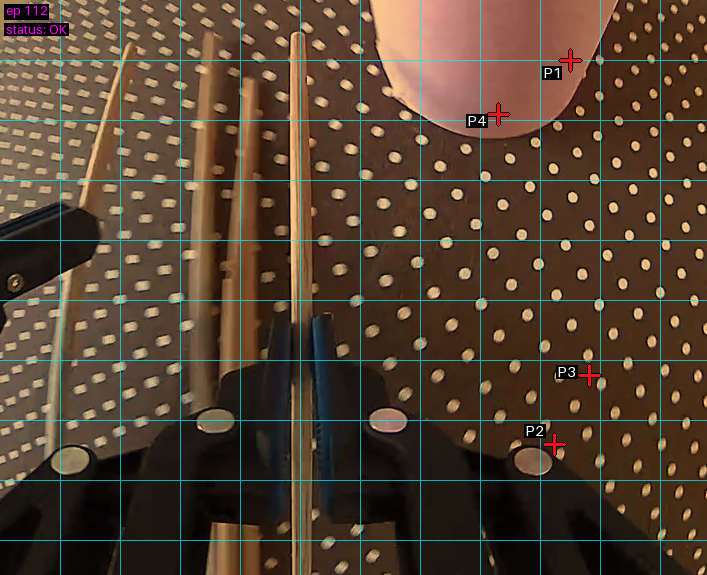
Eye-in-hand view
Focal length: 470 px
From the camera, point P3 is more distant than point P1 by 3 centimetres.
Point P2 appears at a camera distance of 14 centimetres.
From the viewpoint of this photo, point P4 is 13 centimetres away.
